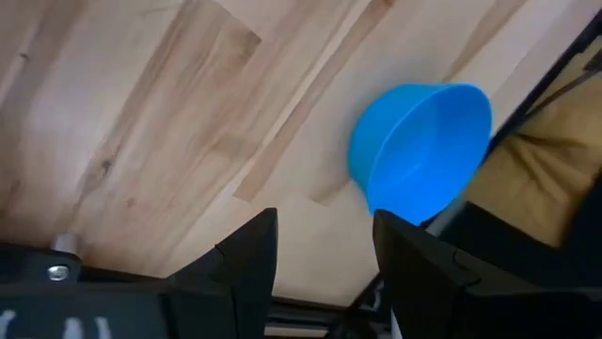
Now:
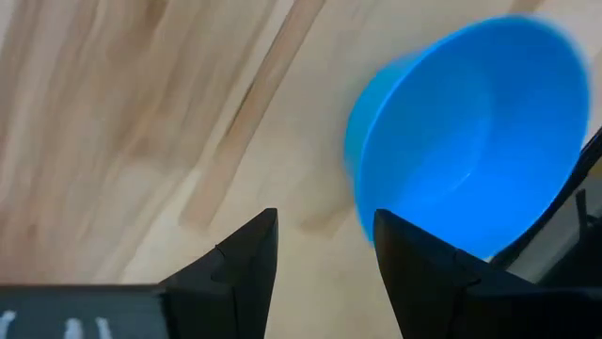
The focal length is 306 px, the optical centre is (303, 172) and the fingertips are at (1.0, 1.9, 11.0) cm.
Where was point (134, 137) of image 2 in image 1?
[216, 137]
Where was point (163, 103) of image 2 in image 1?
[239, 114]
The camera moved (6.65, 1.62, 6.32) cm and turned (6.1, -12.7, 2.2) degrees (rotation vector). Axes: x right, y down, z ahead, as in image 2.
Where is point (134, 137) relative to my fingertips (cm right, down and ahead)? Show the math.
Match in image 1: (216, 137)
Lens distortion: small
With the camera's turn undone = (216, 137) rotated by (-6.1, 12.7, -2.2) degrees = (286, 172)
Parallax in x = 286 − 134 = 152 px
Pixels from centre = 286 − 303 = -17 px
Depth = (focal length × move right − pixels from centre × move ahead) ÷ parallax = (306 × 6.65 − (-17) × 6.32) ÷ 152 = (2034.9 − (-107.44)) ÷ 152 = 2142.34 ÷ 152 = 14.1 cm
Right of the camera = (x − centre x) × depth ÷ focal length = (134 − 303) × 14.1 ÷ 306 = -7.8 cm
Down from the camera = (y − centre y) × depth ÷ focal length = (137 − 172) × 14.1 ÷ 306 = -1.6 cm
From the fingertips = (right, down, depth) − fingertips = (-7.8, -1.6, 14.1) − (1.0, 1.9, 11.0) = (-8.8, -3.5, 3.1) cm
Would the fingertips close on that exact spot? no
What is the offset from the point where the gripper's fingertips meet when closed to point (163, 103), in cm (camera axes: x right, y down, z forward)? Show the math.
Match in image 1: (239, 114)
Lens distortion: small
With the camera's turn undone = (239, 114) rotated by (-6.1, 12.7, -2.2) degrees = (307, 149)
Parallax in x = 307 − 163 = 144 px
Pixels from centre = 307 − 303 = 4 px
Depth = (focal length × move right − pixels from centre × move ahead) ÷ parallax = (306 × 6.65 − 4 × 6.32) ÷ 144 = (2034.9 − 25.28) ÷ 144 = 2009.62 ÷ 144 = 14.0 cm
Right of the camera = (x − centre x) × depth ÷ focal length = (163 − 303) × 14.0 ÷ 306 = -6.4 cm
Down from the camera = (y − centre y) × depth ÷ focal length = (103 − 172) × 14.0 ÷ 306 = -3.2 cm
From the fingertips = (right, down, depth) − fingertips = (-6.4, -3.2, 14.0) − (1.0, 1.9, 11.0) = (-7.4, -5.1, 3.0) cm
Would the fingertips close on that exact spot? no
